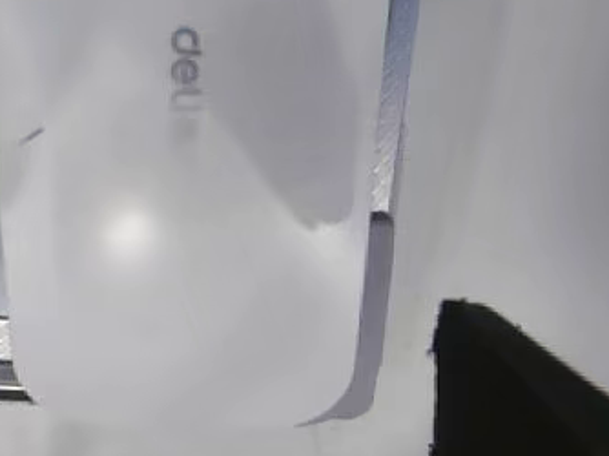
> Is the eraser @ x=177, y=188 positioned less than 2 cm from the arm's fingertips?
no
